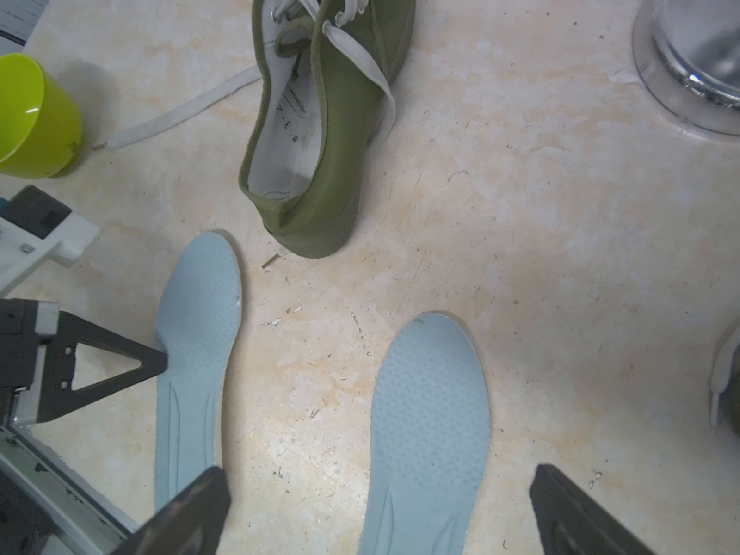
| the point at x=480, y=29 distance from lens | 0.266 metres |
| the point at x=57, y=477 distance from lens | 0.278 metres |
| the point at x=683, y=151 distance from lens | 0.211 metres |
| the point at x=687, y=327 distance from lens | 0.191 metres |
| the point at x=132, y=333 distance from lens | 0.290 metres |
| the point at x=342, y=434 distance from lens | 0.230 metres |
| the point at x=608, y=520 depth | 0.066 metres |
